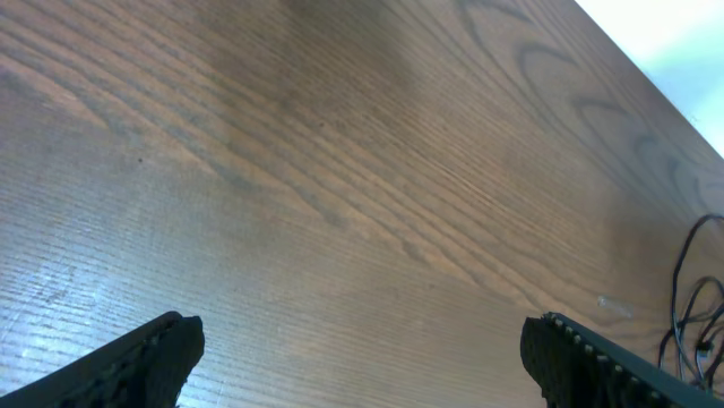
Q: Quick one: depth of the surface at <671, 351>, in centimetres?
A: 55.6 centimetres.
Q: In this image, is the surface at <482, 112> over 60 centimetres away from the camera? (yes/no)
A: No.
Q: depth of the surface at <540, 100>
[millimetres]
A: 405 millimetres.
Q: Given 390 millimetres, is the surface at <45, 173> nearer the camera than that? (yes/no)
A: Yes.
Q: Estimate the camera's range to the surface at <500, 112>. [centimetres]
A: 38.0 centimetres.
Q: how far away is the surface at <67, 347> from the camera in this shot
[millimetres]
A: 231 millimetres.
